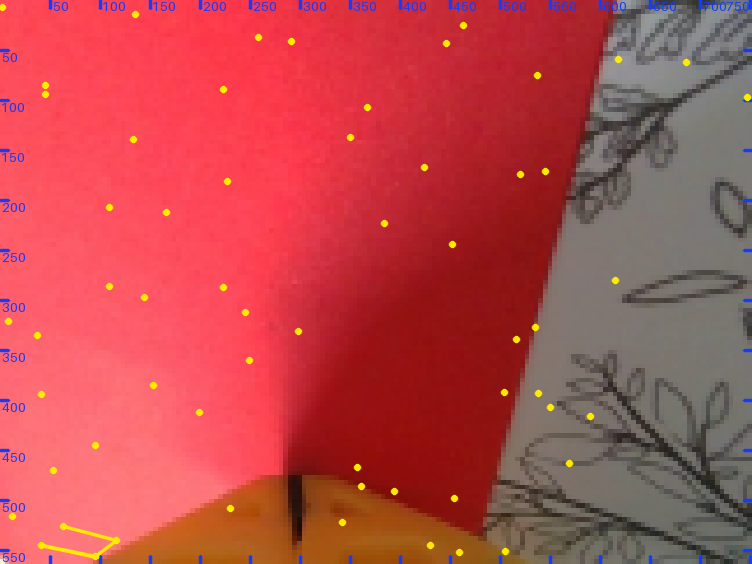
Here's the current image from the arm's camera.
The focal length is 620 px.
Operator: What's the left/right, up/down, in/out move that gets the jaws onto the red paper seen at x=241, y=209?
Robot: 0.7 cm left, 4.7 cm up and 0.0 cm back
